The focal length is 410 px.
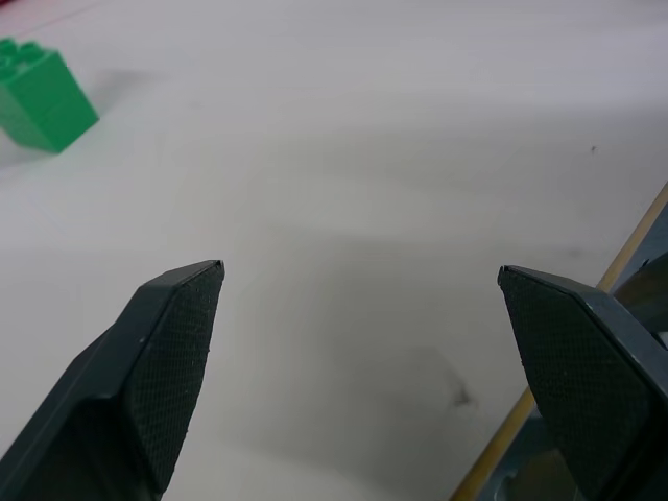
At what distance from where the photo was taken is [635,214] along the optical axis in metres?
0.148

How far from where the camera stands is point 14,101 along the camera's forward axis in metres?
0.204

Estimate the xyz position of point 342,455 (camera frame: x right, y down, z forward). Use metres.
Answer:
(0.002, 0.051, 0.102)

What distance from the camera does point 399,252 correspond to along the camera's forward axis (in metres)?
0.143

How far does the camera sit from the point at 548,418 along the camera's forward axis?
7.7cm

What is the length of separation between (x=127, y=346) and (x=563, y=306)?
0.075 m

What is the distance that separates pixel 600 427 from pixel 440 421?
4.8cm

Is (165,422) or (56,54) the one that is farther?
(56,54)

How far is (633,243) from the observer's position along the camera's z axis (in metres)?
0.139

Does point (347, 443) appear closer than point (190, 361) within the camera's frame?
No

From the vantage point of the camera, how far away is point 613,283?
0.425 feet

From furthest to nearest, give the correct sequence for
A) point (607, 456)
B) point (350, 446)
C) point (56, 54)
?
point (56, 54) → point (350, 446) → point (607, 456)

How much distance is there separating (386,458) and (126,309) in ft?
0.235

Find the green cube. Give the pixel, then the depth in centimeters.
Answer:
(39, 98), 21.2 centimeters

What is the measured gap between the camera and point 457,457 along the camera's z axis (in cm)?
10.2

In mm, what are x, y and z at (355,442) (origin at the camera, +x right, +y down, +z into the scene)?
(5, 48, 104)

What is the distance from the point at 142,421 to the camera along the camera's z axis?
6.1cm

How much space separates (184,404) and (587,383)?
71mm
